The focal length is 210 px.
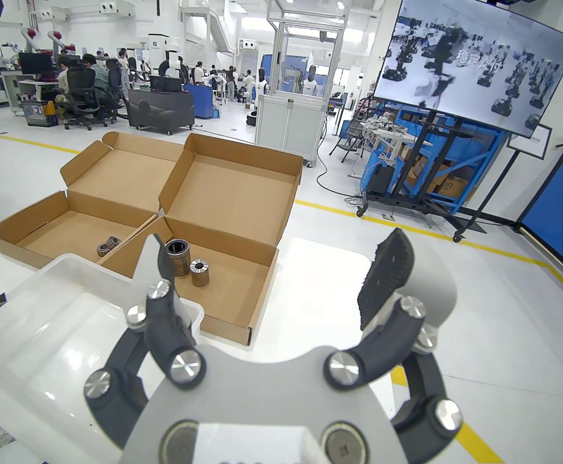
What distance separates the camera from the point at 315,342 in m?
0.40

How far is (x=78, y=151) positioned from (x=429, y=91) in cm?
354.7

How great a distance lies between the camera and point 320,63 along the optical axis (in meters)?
2.67

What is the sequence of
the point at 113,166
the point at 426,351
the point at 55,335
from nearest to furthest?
the point at 426,351, the point at 55,335, the point at 113,166

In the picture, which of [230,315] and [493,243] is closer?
[230,315]

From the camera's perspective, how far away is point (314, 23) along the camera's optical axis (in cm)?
224.3

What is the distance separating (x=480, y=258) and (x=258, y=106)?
300.9 centimetres

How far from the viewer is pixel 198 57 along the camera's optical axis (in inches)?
200.63

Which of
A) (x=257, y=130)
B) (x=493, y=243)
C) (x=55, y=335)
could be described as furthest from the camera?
(x=257, y=130)

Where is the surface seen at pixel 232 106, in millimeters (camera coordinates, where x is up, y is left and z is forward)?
(3316, 1238, 5970)

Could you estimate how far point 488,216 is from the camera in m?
2.28

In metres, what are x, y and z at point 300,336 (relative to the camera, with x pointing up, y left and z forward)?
(-0.224, -0.047, 0.405)

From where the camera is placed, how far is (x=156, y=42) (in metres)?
2.71

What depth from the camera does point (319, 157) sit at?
11.406ft

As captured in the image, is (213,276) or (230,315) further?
(213,276)

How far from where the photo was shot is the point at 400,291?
2.97 inches

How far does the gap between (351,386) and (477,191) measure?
9.761 ft

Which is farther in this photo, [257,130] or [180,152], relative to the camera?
[257,130]

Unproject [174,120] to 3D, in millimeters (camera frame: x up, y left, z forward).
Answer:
(1602, 1585, 3240)

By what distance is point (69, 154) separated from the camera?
2203mm

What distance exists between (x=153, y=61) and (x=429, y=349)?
13.482ft

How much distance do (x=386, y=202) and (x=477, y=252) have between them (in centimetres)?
93.2

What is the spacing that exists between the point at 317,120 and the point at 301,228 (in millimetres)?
1767
